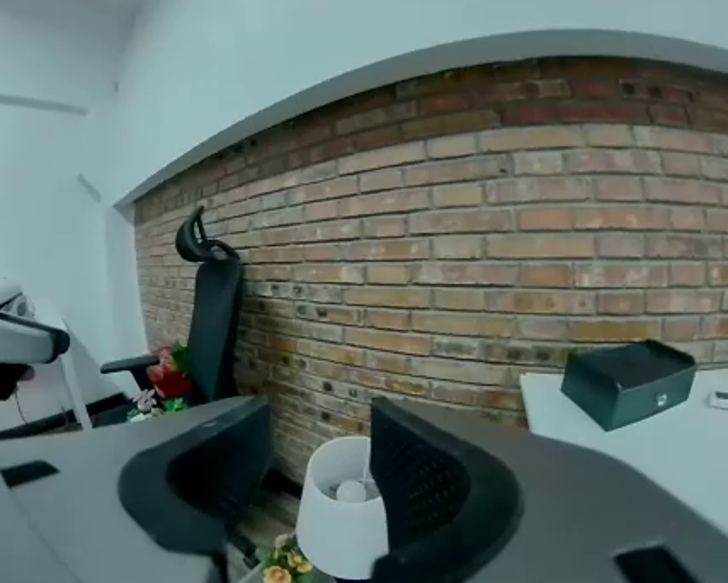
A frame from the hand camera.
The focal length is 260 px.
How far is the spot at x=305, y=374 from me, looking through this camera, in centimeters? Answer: around 81 centimeters
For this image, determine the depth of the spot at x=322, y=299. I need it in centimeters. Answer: around 74 centimeters
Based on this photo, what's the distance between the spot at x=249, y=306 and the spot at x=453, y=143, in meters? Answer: around 0.81 meters
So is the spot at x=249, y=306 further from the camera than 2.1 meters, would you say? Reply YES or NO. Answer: NO
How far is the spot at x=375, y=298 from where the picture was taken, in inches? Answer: around 27 inches
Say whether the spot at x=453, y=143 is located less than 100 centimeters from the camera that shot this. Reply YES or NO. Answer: YES
